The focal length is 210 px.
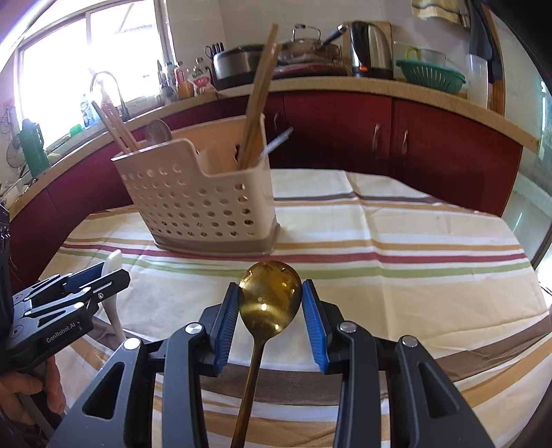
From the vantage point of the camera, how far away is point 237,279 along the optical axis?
22.3 cm

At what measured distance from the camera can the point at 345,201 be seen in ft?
1.02

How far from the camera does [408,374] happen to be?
1.86 inches

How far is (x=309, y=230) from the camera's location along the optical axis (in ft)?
0.88

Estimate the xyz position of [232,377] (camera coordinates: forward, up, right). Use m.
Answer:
(0.144, -0.117, -0.031)

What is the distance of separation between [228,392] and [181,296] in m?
0.12

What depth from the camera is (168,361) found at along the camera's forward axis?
5.7cm

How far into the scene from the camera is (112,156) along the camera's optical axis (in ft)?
1.81

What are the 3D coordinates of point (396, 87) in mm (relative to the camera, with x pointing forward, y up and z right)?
(335, 350, 299)

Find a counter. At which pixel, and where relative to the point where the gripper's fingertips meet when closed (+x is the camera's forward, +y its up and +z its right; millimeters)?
(380,86), offset (234, 399, 267)

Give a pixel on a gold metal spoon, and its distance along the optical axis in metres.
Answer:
(269,293), 0.116 metres

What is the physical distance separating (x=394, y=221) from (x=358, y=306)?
0.15 meters

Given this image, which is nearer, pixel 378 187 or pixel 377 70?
pixel 378 187

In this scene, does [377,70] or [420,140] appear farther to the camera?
[377,70]

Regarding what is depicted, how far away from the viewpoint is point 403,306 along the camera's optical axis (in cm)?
16.5

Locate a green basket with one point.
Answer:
[431, 78]

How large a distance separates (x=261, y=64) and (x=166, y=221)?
0.20 metres

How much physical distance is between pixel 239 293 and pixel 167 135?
0.21 m

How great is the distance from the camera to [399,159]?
18.05 inches

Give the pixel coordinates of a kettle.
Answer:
(371,48)

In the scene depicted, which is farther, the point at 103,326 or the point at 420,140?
the point at 420,140
